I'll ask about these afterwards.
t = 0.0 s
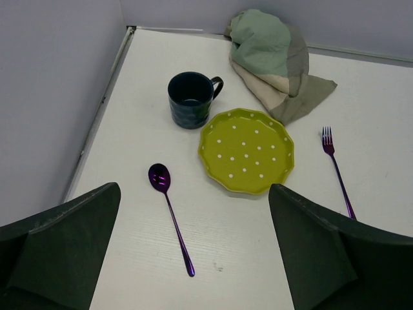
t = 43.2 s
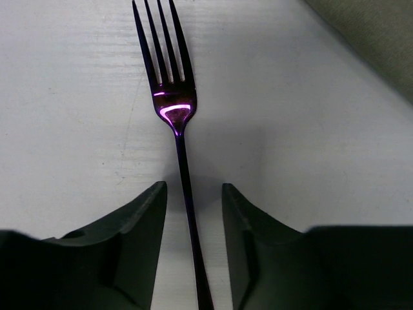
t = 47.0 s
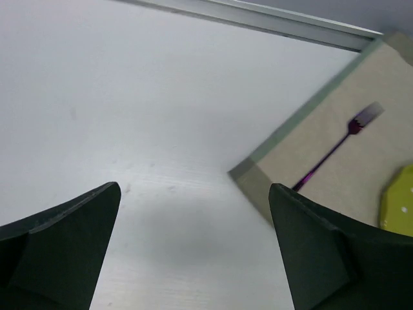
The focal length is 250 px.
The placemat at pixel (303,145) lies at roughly thirty-seven centimetres from the camera.
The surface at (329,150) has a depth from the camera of thirty-seven centimetres.
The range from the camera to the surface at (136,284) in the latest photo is thirty-two centimetres.
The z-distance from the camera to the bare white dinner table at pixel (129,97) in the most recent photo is thirty-six centimetres.
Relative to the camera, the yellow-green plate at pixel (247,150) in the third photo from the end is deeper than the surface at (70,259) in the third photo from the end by forty-two centimetres.
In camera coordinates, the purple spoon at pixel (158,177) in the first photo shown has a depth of forty-seven centimetres.
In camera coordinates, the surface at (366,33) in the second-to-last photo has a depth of eleven centimetres.
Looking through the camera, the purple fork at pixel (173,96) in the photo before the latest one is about thirteen centimetres away.
